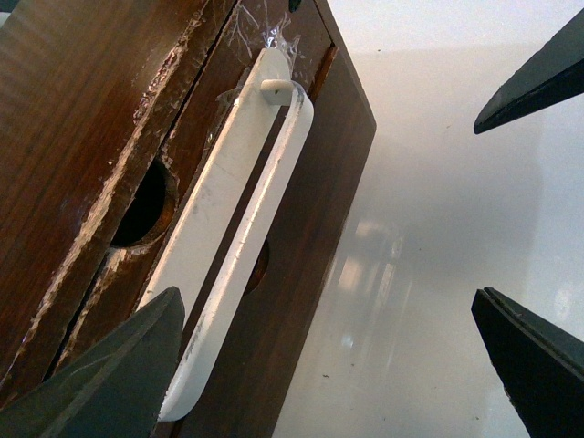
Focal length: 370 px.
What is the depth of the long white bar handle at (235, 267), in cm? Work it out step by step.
True span ≈ 15.2 cm
Edge pixels: (192, 409), (293, 82)
Apparent span = √((293 - 192)² + (409 - 82)²) = 342 px
Depth = focal length · true span / apparent span = 370 · 15.2 / 342 = 16.4 cm
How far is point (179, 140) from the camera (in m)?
0.159
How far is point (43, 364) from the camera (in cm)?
12.5
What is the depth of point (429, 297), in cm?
27.4
